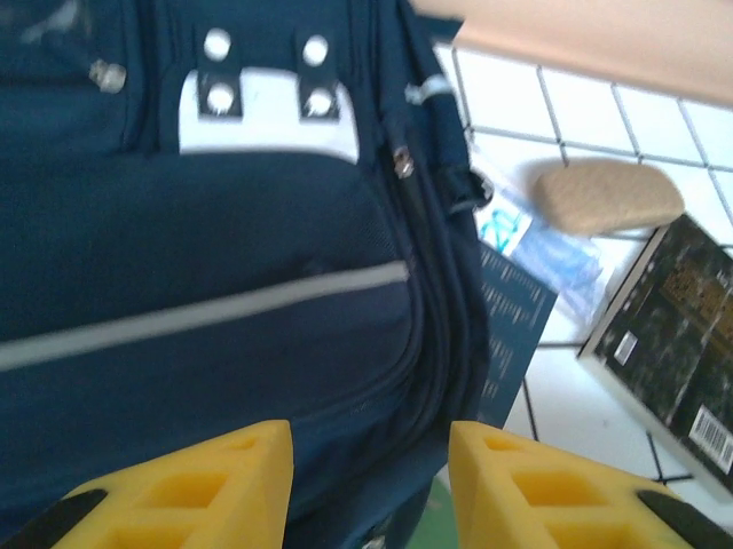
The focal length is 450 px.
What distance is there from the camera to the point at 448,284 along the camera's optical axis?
25.6 cm

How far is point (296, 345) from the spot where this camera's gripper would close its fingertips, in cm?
13.1

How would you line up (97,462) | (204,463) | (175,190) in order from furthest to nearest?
(175,190) > (97,462) > (204,463)

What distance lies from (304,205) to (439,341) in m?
0.106

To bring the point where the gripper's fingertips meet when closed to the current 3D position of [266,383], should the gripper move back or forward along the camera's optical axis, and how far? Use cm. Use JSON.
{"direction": "forward", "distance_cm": 11.5}

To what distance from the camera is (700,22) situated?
0.481 metres

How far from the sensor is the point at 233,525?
0.194 ft

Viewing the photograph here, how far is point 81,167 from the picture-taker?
0.233 meters

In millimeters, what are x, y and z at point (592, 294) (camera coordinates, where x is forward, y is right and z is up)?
(365, 185, -14)

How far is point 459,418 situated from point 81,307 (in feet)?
0.617

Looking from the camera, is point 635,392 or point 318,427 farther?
point 635,392

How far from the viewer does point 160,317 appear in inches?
8.36

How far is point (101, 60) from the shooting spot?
251 millimetres

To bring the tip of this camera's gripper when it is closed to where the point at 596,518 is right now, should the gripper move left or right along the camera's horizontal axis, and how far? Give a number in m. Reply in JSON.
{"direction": "right", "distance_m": 0.029}

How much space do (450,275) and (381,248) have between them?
1.66 inches

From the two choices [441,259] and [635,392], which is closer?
[441,259]

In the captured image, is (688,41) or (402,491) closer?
(402,491)

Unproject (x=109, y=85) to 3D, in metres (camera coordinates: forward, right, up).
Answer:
(0.249, -0.142, 0.107)

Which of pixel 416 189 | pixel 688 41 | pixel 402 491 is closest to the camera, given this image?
pixel 402 491

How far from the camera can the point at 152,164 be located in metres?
0.245

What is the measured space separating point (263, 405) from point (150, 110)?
0.587 feet

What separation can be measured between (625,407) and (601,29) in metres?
0.395

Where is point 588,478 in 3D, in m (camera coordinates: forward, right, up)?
(0.068, 0.034, -0.030)

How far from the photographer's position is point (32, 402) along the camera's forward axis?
18.6 cm

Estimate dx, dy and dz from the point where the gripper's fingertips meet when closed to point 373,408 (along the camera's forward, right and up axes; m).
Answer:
(0.126, 0.003, -0.030)

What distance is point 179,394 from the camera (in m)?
0.200

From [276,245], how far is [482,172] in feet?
0.711
